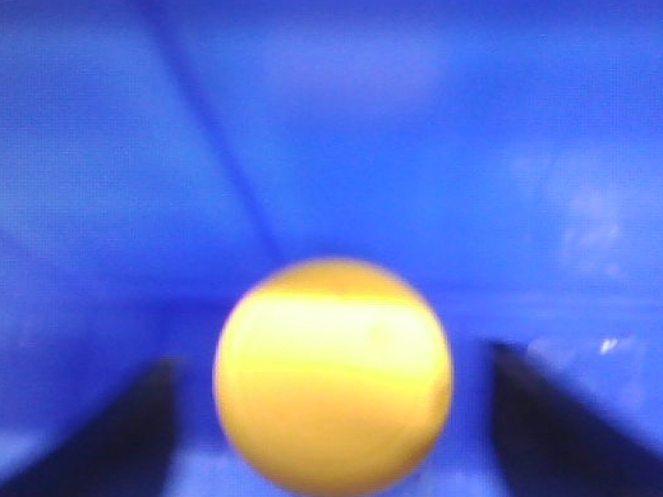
What distance is the spot at (202, 272) from the camera at? (Unit: mm) No need to be exact.
148

What depth does the camera see the spot at (14, 458) at? (Unit: mm) No need to be exact.
161

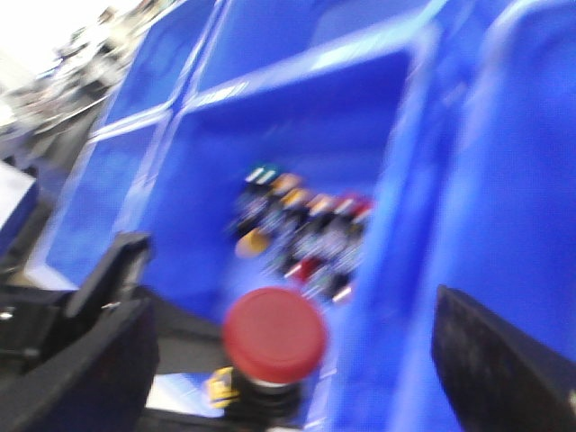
What distance is the spot at (481, 379) from the camera at? (Unit: mm) No need to be exact.
93

What depth does the camera see the spot at (483, 192) at? (Unit: mm) No need to be exact.
235

